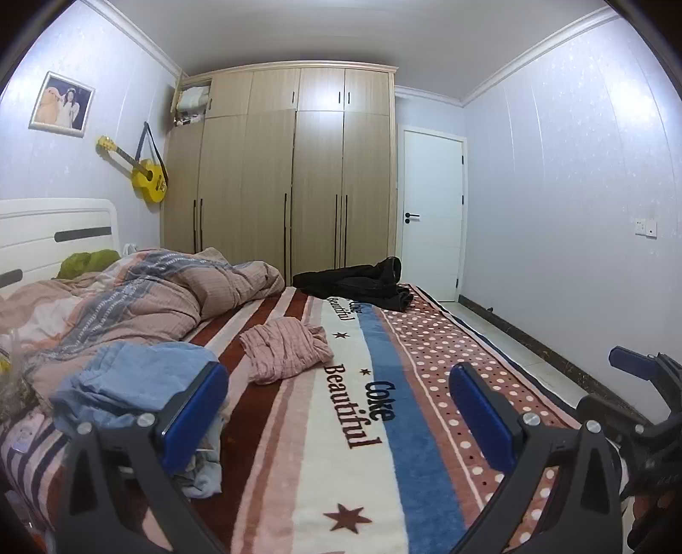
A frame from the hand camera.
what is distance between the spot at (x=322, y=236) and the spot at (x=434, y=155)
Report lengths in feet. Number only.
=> 5.6
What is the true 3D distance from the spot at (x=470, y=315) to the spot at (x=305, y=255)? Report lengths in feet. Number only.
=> 6.0
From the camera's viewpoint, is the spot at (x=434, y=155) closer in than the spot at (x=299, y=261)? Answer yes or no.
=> No
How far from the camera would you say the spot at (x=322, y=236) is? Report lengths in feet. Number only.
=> 7.2
